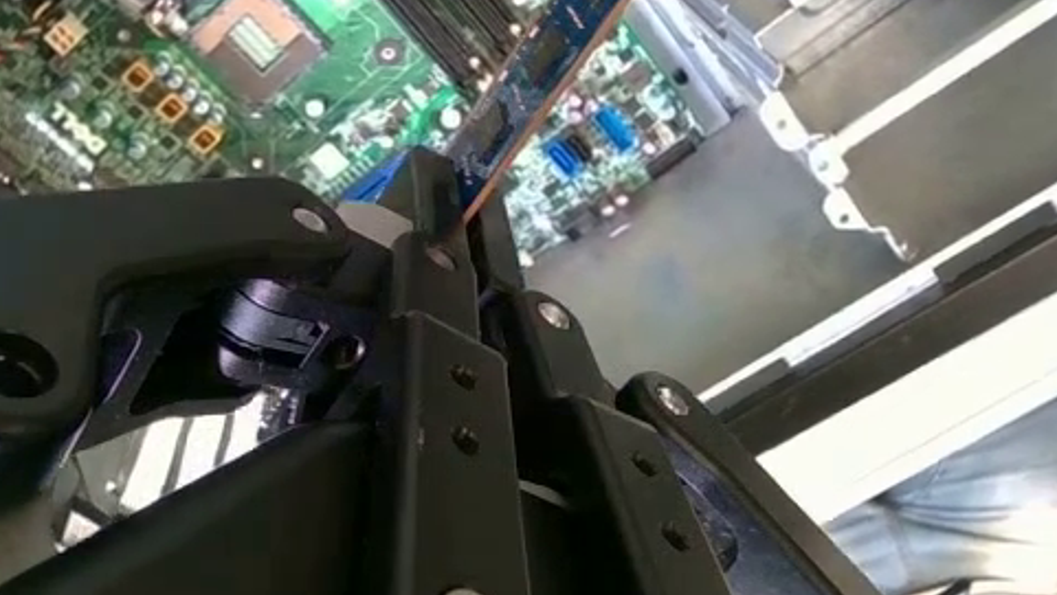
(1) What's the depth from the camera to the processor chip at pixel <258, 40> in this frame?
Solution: It's about 13.8 inches away.
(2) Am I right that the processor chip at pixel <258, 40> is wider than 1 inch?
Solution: yes
